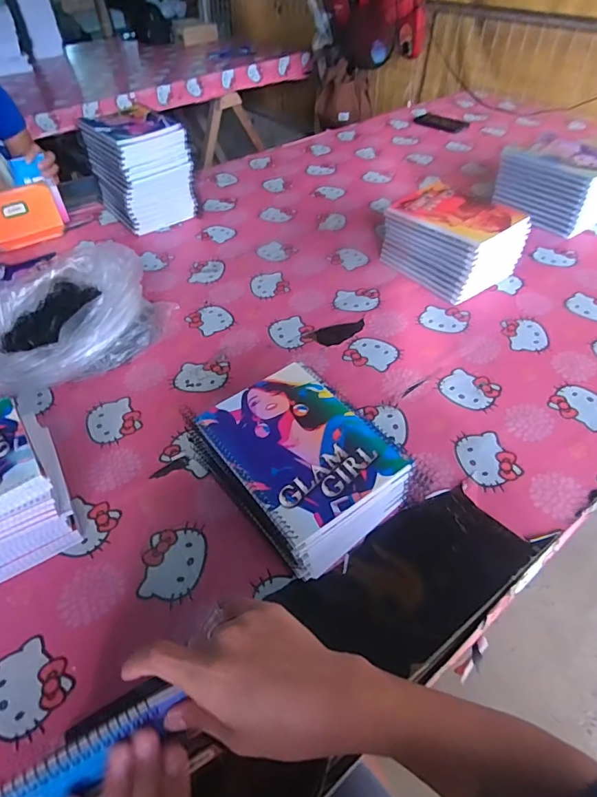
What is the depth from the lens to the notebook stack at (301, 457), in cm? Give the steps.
Opposite edges: (242, 390), (365, 537)
True span across the view: about 21.9 cm
Span in pixels = sqrt((365 - 242)^2 + (537 - 390)^2) = 192 px
Focal length: about 470 px
Distance = focal length * true span / span in pixels = 470 * 21.9 / 192 = 53.6 cm
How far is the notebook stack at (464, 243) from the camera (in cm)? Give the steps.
Opposite edges: (384, 215), (517, 263)
True span across the view: about 26.2 cm
Span in pixels = sqrt((517 - 384)^2 + (263 - 215)^2) = 141 px
Distance = focal length * true span / span in pixels = 470 * 26.2 / 141 = 87.3 cm
